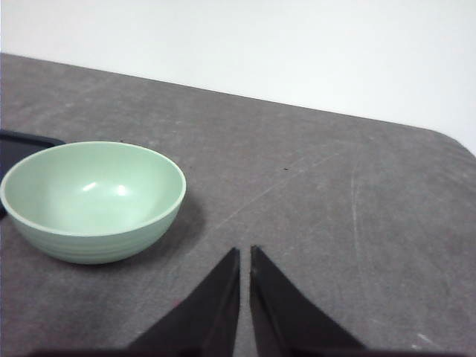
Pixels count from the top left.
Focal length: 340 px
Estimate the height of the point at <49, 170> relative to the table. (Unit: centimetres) 4 cm.
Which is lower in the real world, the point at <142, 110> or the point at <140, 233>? The point at <142, 110>.
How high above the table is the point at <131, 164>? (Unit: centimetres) 4 cm.
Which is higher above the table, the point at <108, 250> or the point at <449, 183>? The point at <108, 250>.
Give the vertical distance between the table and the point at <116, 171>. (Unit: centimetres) 3 cm.
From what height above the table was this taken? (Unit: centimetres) 22 cm.
